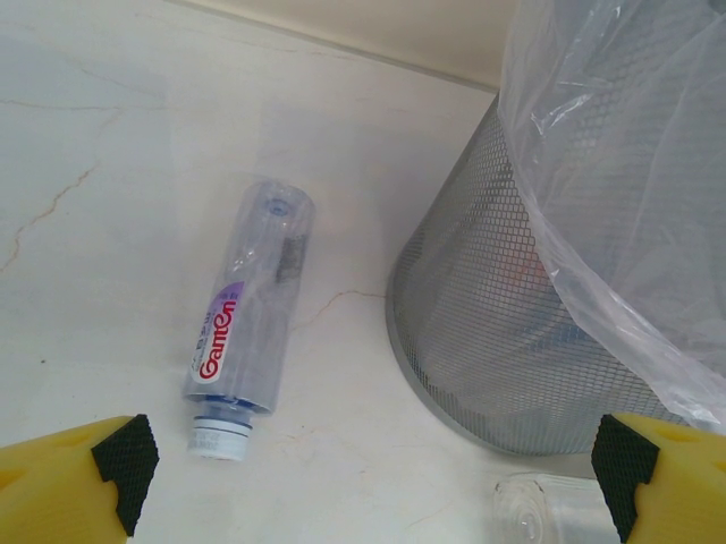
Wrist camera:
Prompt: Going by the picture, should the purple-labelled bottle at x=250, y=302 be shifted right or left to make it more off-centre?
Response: left

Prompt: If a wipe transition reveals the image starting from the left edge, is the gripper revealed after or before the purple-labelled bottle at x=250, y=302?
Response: after

